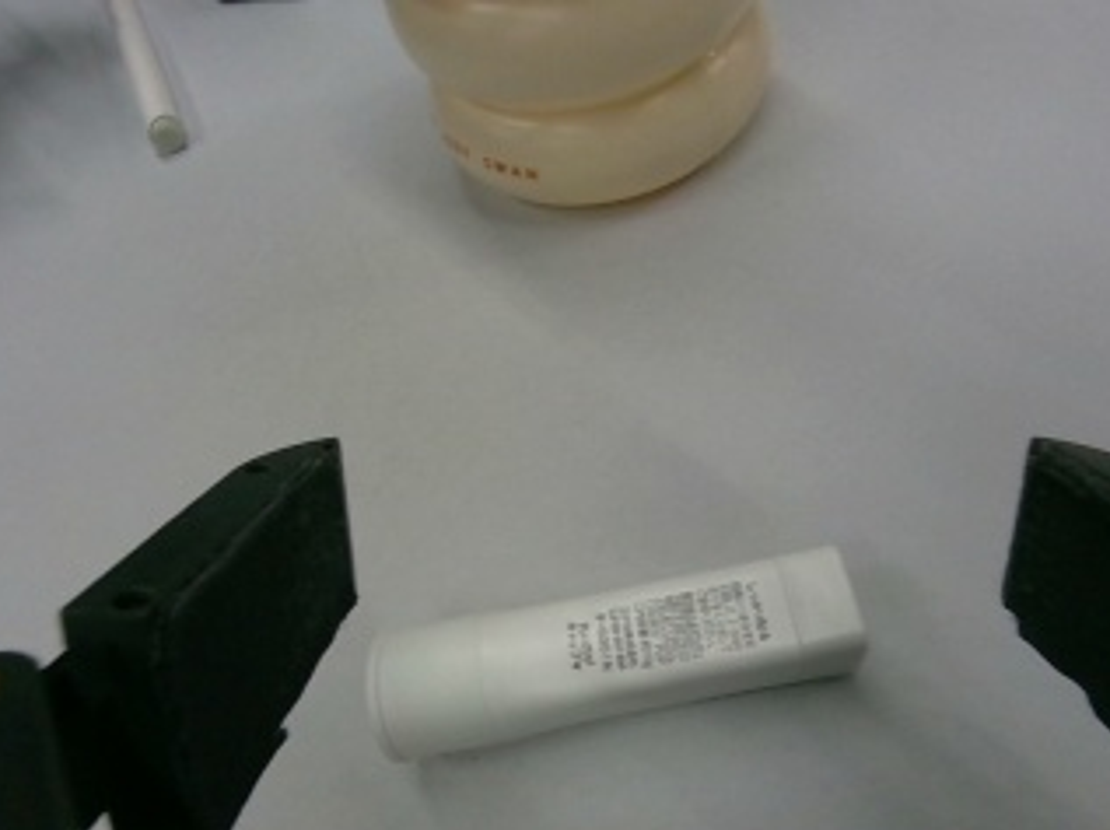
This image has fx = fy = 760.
Prompt: Before the grasp: does the short white tube fit within a 10 millimetres grip aperture?
Response: no

Prompt: Along whichever side is longest, how long is the short white tube (mm)? Roughly is fine.
Response: about 88 millimetres

Prompt: Which is the closer of the two, the short white tube or the pot?
Response: the short white tube

Prompt: What is the distance between the short white tube near x=618, y=649 and the pot near x=597, y=92, measured point to point (mm)? Roughly is fine.
Response: about 131 millimetres

